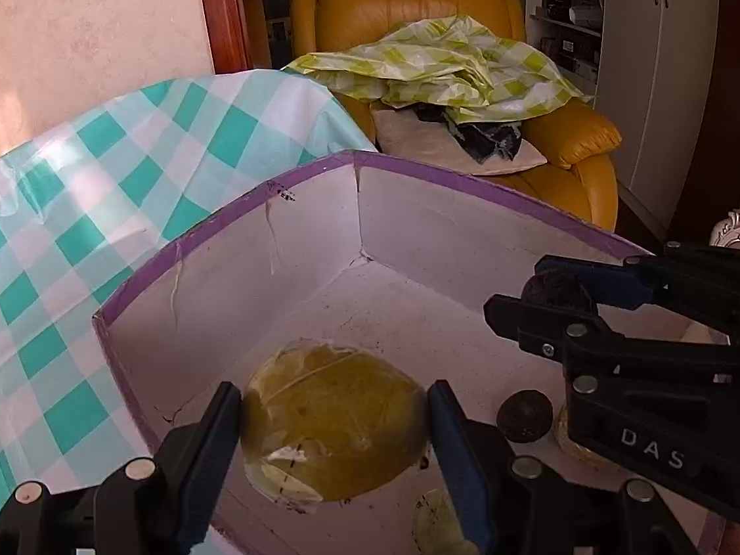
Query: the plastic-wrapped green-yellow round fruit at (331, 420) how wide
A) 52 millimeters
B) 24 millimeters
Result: A
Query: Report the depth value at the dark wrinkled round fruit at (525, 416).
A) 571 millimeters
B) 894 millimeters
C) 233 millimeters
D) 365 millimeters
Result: C
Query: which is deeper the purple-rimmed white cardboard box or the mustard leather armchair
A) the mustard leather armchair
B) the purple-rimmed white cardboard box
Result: A
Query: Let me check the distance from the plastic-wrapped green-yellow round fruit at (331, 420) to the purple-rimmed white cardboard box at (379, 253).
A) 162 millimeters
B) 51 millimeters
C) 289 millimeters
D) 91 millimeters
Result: C
